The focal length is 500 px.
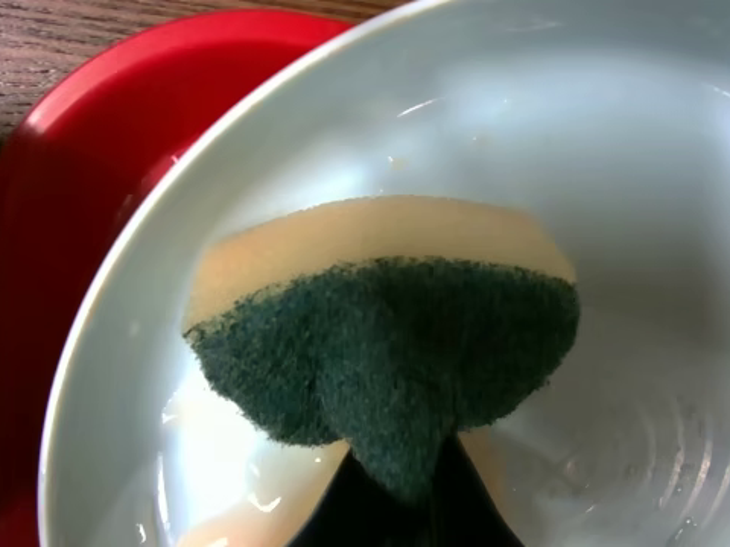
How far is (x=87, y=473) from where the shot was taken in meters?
0.10

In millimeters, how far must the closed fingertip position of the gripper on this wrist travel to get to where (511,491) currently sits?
31

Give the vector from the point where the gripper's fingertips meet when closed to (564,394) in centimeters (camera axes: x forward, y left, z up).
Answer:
(0.8, -3.6, 0.8)

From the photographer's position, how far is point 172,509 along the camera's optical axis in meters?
0.10

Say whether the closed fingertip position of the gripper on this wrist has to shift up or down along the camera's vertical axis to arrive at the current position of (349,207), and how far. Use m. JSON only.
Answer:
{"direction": "up", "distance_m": 0.045}

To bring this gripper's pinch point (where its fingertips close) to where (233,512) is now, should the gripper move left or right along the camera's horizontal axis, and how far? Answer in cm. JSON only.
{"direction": "left", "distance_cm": 3.5}

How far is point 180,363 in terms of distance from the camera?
97 millimetres

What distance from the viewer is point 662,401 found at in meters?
0.11

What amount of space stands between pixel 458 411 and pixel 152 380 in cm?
5.8

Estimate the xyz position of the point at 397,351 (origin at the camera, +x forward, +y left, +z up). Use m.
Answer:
(0.072, -0.005, -0.011)

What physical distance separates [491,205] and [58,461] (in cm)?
9.0

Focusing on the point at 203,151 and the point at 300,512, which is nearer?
the point at 203,151

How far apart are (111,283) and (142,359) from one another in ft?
0.05

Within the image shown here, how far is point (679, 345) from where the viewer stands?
0.339 ft

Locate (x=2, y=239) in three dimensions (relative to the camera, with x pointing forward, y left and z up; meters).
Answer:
(0.085, 0.058, 0.006)

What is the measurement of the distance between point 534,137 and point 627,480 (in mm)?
82

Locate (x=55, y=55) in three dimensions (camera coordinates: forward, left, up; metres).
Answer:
(0.095, 0.056, 0.040)

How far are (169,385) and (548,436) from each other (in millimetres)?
79

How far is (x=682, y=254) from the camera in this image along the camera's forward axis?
98 millimetres

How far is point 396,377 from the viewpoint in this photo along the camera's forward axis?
7.3 cm

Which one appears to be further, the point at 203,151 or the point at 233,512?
the point at 233,512

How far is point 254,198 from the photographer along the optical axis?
0.285ft

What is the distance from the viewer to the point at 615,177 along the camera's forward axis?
0.09 m

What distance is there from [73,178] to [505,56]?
76 mm
